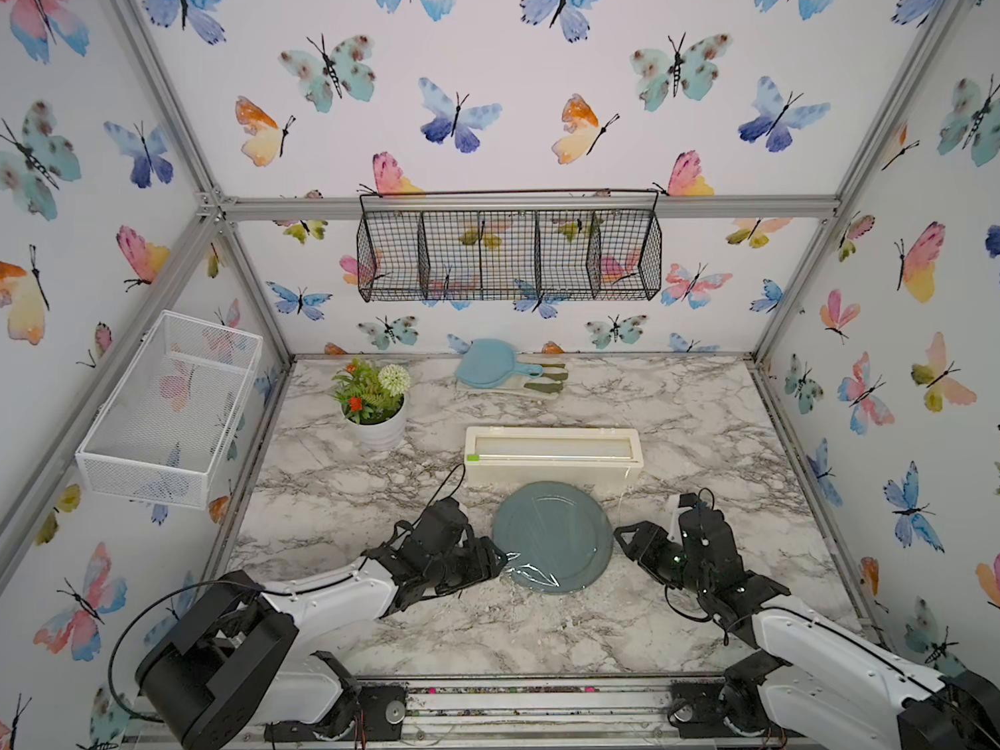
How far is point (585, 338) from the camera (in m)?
1.238
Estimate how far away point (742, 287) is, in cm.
112.7
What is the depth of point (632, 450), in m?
0.965
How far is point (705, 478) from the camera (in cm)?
101.8
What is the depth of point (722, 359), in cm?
123.5
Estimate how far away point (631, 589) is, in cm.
87.6
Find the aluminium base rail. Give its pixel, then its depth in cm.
(489, 711), 76.7 cm
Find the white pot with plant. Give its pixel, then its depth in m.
(372, 401), 0.949 m
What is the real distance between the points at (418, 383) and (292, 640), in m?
0.776
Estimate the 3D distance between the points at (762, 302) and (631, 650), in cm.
81.9
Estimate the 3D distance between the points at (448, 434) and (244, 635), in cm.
64.0
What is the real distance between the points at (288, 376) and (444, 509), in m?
0.708
